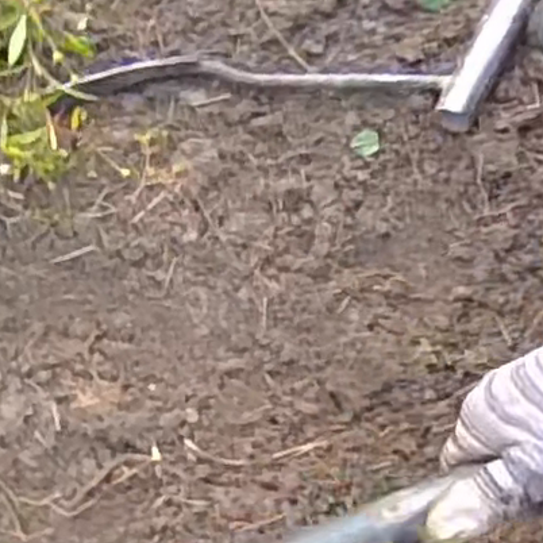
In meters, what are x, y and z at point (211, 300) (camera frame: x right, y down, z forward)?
(-0.039, 0.019, 0.577)

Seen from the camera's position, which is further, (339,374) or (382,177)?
(382,177)

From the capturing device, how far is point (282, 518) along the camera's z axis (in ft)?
1.71

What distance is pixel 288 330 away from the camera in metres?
0.57

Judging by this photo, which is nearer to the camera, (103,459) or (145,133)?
(103,459)

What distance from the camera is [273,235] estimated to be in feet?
1.96

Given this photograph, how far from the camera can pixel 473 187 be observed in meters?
0.62

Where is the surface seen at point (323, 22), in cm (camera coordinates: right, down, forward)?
(3.8, -18.5, 65.2)

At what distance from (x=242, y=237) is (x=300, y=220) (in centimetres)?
4.2

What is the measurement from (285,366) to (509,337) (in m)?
0.15

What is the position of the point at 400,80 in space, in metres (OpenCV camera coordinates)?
(0.091, -0.135, 0.627)

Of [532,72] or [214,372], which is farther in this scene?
[532,72]

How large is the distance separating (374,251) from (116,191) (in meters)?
0.18

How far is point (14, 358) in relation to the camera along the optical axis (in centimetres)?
55.0

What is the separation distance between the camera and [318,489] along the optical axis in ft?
1.73

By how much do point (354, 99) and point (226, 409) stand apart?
239 mm

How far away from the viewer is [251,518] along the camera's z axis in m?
0.52

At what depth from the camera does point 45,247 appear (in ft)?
1.93

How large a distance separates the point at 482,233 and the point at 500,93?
105mm

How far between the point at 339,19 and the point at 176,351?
27.9 cm

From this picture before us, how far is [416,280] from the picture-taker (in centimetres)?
60.6
